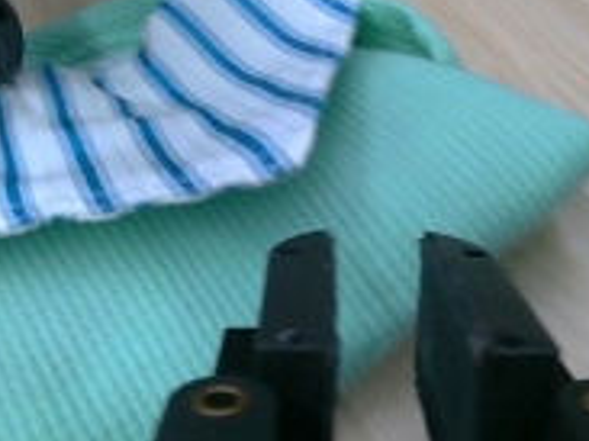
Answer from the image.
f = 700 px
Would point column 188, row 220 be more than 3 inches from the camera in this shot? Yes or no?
Yes.
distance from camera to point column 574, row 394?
6.6 centimeters.
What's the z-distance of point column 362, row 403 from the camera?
13.6 centimeters.
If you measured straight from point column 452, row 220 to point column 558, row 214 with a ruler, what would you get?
5.2 centimeters.
